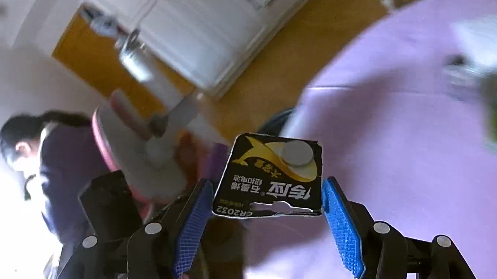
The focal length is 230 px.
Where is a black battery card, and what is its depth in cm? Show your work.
Position in the image: (272, 175)
Opposite edges: (223, 175), (321, 176)
Span in the image = √((321 − 223)² + (176 − 175)²) = 98 px
Physical span ≈ 5.0 cm
Distance from the camera = focal length × physical span ÷ span in the image = 230 × 5.0 ÷ 98 = 11.7 cm
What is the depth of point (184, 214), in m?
0.082
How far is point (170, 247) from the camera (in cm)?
6.6
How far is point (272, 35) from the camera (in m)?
1.982
